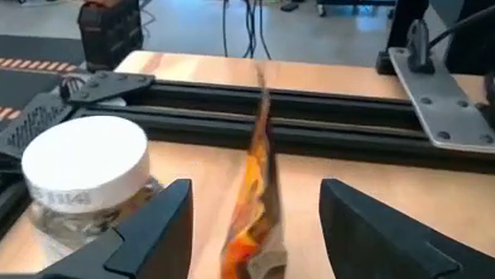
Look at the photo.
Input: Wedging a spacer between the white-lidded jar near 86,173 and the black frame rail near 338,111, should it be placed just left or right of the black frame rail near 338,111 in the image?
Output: left
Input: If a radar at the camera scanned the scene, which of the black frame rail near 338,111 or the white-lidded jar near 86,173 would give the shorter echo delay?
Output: the white-lidded jar
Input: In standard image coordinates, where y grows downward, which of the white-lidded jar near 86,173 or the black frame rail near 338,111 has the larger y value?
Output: the white-lidded jar
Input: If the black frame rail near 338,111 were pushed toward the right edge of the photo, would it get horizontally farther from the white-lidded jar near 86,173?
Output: yes
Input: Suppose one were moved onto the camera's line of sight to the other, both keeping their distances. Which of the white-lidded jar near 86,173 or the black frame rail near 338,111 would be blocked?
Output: the black frame rail
